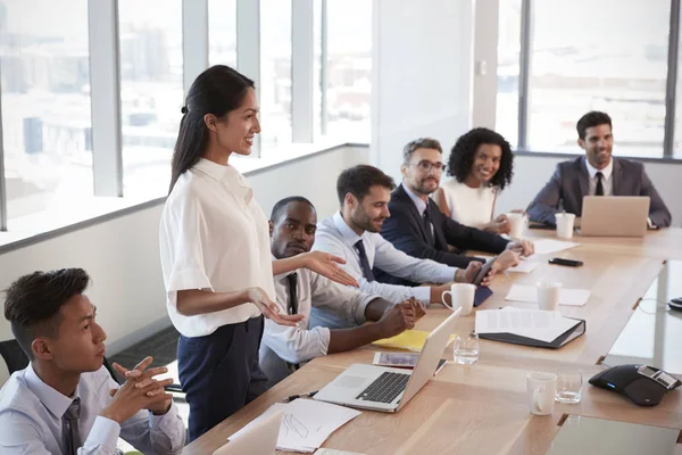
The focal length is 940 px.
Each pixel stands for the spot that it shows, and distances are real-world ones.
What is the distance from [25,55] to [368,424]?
11.5 ft

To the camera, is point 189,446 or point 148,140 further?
point 148,140

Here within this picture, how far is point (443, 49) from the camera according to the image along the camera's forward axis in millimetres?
7633

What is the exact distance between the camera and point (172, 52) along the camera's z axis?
6797 millimetres

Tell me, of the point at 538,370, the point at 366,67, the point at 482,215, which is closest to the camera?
the point at 538,370

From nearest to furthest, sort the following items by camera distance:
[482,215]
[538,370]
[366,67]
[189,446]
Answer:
[189,446]
[538,370]
[482,215]
[366,67]

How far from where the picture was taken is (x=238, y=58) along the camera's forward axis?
7840 millimetres

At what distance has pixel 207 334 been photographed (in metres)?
2.70

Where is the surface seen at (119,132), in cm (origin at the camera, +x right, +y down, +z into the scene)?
(-137, -59, 586)

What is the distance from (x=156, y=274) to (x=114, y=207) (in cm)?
53

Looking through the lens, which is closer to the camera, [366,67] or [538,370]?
[538,370]

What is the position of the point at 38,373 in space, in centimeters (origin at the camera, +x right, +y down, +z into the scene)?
(-74, 35, 229)

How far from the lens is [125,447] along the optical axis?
151 inches

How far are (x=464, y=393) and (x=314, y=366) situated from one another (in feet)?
1.65

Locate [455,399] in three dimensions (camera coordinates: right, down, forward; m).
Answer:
(0.33, 0.49, 2.70)

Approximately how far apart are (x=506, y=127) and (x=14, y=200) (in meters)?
5.03

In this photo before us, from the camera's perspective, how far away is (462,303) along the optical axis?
3.57 meters

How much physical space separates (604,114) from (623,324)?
255 centimetres

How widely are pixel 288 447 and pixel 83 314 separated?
60 cm

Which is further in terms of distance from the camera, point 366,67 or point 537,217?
point 366,67

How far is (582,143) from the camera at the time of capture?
5.68 metres

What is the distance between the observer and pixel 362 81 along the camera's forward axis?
373 inches

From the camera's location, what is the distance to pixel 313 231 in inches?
137
